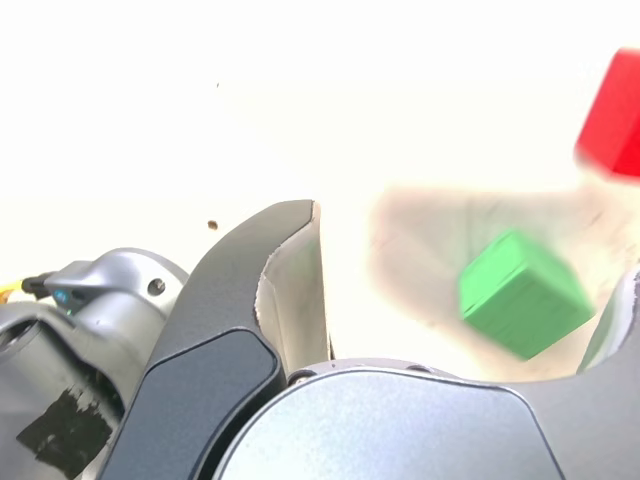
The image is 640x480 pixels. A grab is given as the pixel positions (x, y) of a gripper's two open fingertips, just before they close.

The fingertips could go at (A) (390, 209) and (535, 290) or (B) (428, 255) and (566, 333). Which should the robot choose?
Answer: B

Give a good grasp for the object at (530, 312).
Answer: [[428, 263], [607, 297]]

